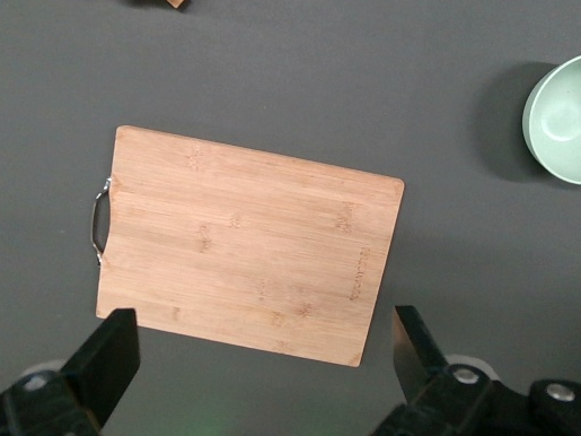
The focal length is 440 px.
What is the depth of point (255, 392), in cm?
56.2
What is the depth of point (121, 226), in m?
0.516
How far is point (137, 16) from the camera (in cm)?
48.5
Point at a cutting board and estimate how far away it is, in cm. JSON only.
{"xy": [241, 246], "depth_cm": 51.8}
